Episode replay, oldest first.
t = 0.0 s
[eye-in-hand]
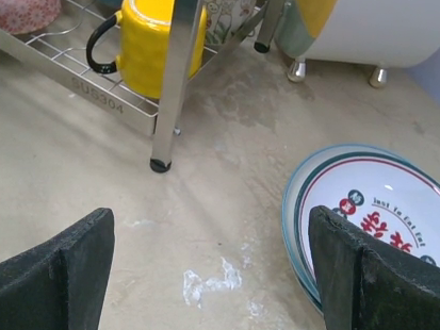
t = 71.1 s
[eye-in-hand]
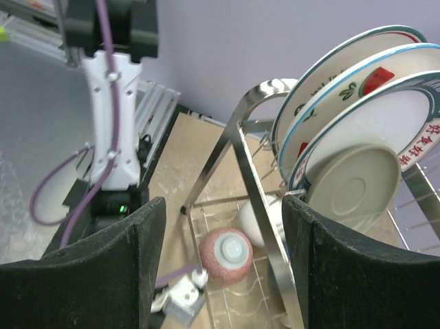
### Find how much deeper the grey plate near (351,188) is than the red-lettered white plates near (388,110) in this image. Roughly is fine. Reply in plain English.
Depth difference is 6 cm.

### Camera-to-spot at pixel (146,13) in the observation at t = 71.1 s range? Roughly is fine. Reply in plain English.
Looks like 29 cm.

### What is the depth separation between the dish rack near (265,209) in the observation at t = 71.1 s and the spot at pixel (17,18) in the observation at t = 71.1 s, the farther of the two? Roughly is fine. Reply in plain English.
Something like 49 cm.

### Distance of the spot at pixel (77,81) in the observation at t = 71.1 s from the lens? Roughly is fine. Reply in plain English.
That's 71 cm.

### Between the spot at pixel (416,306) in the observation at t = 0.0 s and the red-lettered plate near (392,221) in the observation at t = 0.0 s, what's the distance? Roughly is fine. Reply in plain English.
39 cm

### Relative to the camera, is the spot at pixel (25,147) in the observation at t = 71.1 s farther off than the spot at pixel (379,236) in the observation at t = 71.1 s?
no

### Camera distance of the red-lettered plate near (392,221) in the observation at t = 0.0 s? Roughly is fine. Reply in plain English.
Roughly 43 cm from the viewpoint.

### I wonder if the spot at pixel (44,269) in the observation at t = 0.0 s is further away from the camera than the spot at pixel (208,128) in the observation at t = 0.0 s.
no

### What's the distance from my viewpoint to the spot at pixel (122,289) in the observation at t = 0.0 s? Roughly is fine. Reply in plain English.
It's roughly 37 cm from the lens.

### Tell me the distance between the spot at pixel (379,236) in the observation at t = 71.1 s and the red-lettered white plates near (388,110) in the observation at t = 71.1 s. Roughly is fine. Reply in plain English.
They're about 62 cm apart.

